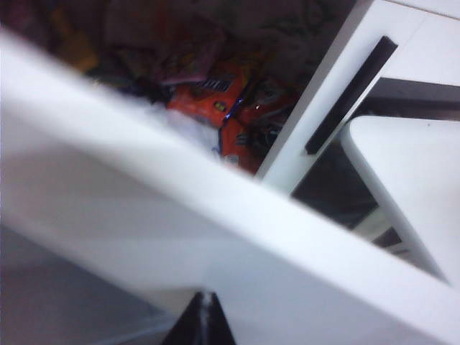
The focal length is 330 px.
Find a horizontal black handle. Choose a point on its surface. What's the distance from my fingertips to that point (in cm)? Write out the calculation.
Where the fingertips would meet: pixel (204, 304), depth ≈ 9.5 cm
Horizontal black handle: pixel (385, 47), depth ≈ 29.4 cm
Forward = object depth − fingertip depth = 29.4 − 9.5 = 19.9 cm
Right of the fingertips ≈ 14.3 cm
Down from the fingertips ≈ -15.1 cm
Straight-line distance = √(forward² + right² + down²) = √(19.9² + 14.3² + (-15.1)²) = 28.8 cm
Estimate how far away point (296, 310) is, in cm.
9.4
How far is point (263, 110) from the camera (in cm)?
63.2
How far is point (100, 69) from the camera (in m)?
0.638
